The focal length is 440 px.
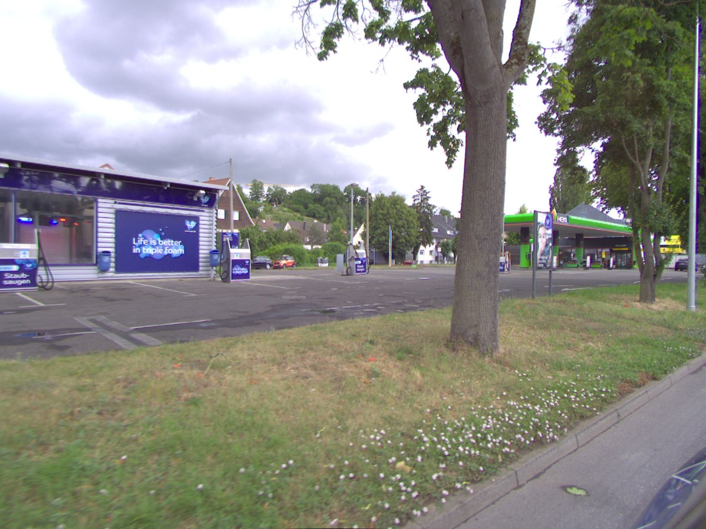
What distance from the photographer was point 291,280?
780 inches

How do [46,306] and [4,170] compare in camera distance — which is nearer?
[46,306]

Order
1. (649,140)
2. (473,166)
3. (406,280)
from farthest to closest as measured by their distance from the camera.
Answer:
(406,280), (649,140), (473,166)

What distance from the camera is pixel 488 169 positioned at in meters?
5.45

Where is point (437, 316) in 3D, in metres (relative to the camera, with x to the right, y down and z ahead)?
(1.43, 0.84, 7.49)

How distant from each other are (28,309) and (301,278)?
12055mm

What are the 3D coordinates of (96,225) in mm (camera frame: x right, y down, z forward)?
(-9544, -1414, 15892)

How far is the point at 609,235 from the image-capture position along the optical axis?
208 ft

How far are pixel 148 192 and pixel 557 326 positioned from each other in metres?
15.6

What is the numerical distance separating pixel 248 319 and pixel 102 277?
1037 centimetres

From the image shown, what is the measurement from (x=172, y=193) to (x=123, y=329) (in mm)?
11875

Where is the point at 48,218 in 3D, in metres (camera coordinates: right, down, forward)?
(-12.17, -1.77, 17.00)

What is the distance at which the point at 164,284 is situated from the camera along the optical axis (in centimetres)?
1644

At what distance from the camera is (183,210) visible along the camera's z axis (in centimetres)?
1846

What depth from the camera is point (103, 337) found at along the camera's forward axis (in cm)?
667

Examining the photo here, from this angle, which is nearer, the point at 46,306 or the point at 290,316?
the point at 290,316

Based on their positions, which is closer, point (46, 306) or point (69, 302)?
point (46, 306)

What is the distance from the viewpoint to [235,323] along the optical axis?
8.18 metres

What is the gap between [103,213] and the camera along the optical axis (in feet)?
52.7

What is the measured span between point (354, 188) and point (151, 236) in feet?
37.7

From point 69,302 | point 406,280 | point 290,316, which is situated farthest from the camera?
point 406,280

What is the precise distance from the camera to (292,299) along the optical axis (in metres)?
12.5

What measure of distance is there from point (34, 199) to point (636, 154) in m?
20.4
